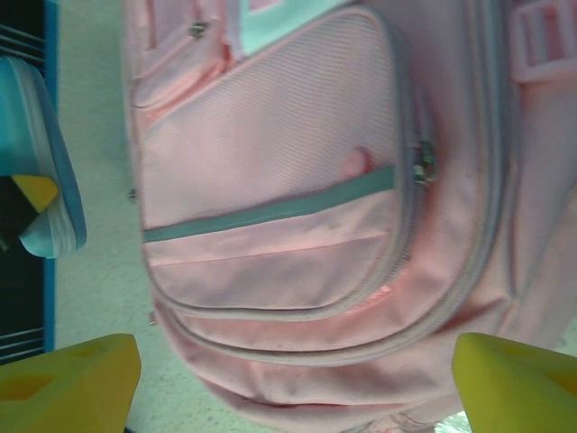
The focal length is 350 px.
Q1. So how far away from us is pixel (x=136, y=359) in this picture?
A. 3.7 inches
B. 1.8 inches
C. 7.5 inches
D. 0.9 inches
A1. A.

Q2. So how far away from us is pixel (x=230, y=95) in this picture?
A. 4.0 inches
B. 19.1 inches
C. 8.7 inches
A2. C.

Q3. So how far away from us is the pencil case near (x=54, y=162) in this picture?
A. 11.9 inches
B. 6.1 inches
A3. A.

Q4. So how far away from us is pixel (x=387, y=409) in this picture?
A. 13.3 inches
B. 6.5 inches
A4. B.

Q5. So how far away from us is pixel (x=512, y=74) in this picture?
A. 10.5 inches
B. 5.5 inches
A5. B.

Q6. So how far away from us is pixel (x=425, y=270) in this picture?
A. 3.2 inches
B. 1.0 inches
C. 5.7 inches
D. 1.8 inches
A6. C.

Q7. Looking at this photo, what's the depth of pixel (x=41, y=224)?
A. 3.1 inches
B. 6.0 inches
C. 11.6 inches
D. 1.6 inches
A7. C.

Q8. depth of pixel (x=161, y=24)
A. 7.7 inches
B. 11.5 inches
A8. B.

